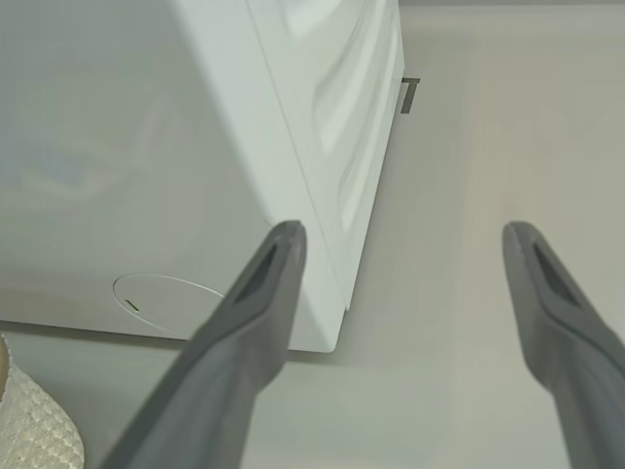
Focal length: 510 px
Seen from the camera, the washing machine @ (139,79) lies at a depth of 21.7 cm.
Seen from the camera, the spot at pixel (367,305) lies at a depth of 43.9 cm.
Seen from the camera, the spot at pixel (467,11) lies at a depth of 76.3 cm.
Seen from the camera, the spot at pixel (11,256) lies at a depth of 35.9 cm.
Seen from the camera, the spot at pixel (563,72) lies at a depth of 61.5 cm.
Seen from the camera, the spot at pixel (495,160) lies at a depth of 53.0 cm.
